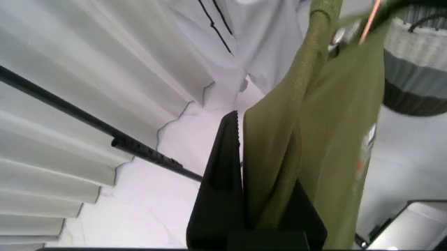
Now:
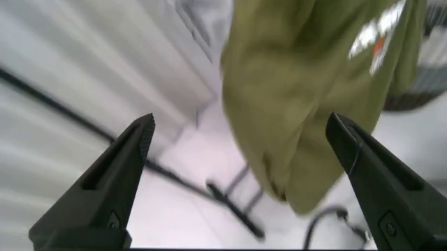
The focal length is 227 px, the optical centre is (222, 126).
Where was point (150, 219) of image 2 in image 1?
[151, 194]
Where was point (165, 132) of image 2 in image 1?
[168, 108]
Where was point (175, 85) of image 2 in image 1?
[183, 61]
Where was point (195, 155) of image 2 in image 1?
[199, 135]
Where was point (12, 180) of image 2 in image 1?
[15, 149]
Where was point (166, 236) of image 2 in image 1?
[165, 212]
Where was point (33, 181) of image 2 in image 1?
[36, 150]
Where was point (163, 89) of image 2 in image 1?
[169, 65]
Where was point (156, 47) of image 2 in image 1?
[165, 19]
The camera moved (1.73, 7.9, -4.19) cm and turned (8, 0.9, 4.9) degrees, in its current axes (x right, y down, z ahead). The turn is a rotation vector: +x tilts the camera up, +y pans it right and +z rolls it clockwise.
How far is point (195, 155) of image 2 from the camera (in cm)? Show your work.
In image 1: (199, 135)
Lens distortion: small
With the camera's turn undone = (199, 135) rotated by (-8, -0.9, -4.9) degrees = (197, 169)
Parallax in y = 169 - 155 = 14 px
Pixels from centre = 169 - 126 = 43 px
Depth = (focal length * move down - pixels from centre * move ahead) / parallax = (227 * 7.9 - 43 * (-4.19)) / 14 = (1793.3 - (-180.17)) / 14 = 1973.47 / 14 = 141.0 cm
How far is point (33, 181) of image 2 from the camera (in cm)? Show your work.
In image 1: (36, 150)
Lens distortion: small
With the camera's turn undone = (36, 150) rotated by (-8, -0.9, -4.9) degrees = (28, 200)
Parallax in y = 200 - 181 = 19 px
Pixels from centre = 200 - 126 = 74 px
Depth = (focal length * move down - pixels from centre * move ahead) / parallax = (227 * 7.9 - 74 * (-4.19)) / 19 = (1793.3 - (-310.06)) / 19 = 2103.36 / 19 = 110.7 cm
